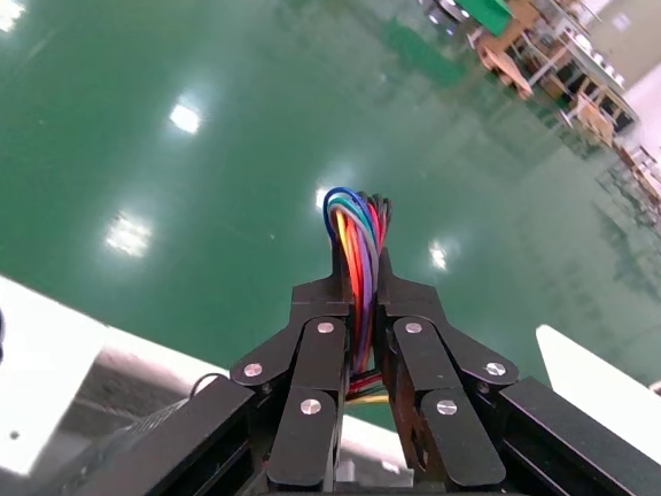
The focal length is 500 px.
Measure how far the spot at pixel (64, 74) and the spot at pixel (84, 140) are from each other. Answer in m. No need to be exact. Just the number. Answer: 0.3
So how far away from us is the spot at pixel (624, 77) in this picture? Answer in m. No need to be exact. Just the number. Answer: 6.0
Assess if the spot at pixel (122, 117) is at a larger distance from the camera than the spot at pixel (46, 243). Return a boolean. Answer: True
distance from the spot at pixel (48, 138) to the spot at pixel (122, 117)? Answer in m. No need to be exact. Just the number. Answer: 0.3
For my depth test, please say which of the spot at pixel (296, 487) and the spot at pixel (48, 138) is the farther object. Answer: spot at pixel (48, 138)
how far away is the spot at pixel (296, 487) from the spot at pixel (46, 243)
Answer in m. No need to be exact. Just the number. Answer: 1.4
camera to the spot at pixel (64, 74) distance pls
Answer in m. No need to be exact. Just the number. Answer: 1.6
Would the spot at pixel (84, 140) be more than 0.88 m from the camera in this shot? Return a boolean. Answer: True
